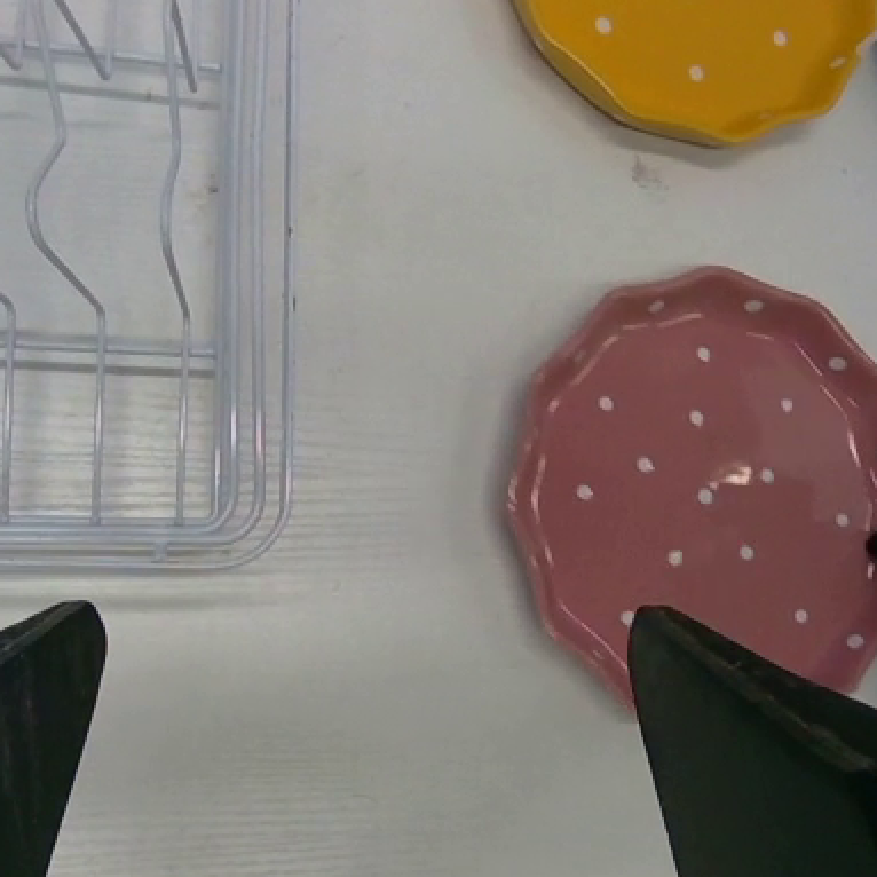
Should the operator aim the camera further right or left to frame the yellow plate @ (694,46) in the middle? Answer: right
If this photo were cropped to just its left half, would most of the yellow plate @ (694,46) survive the crop? Answer: no
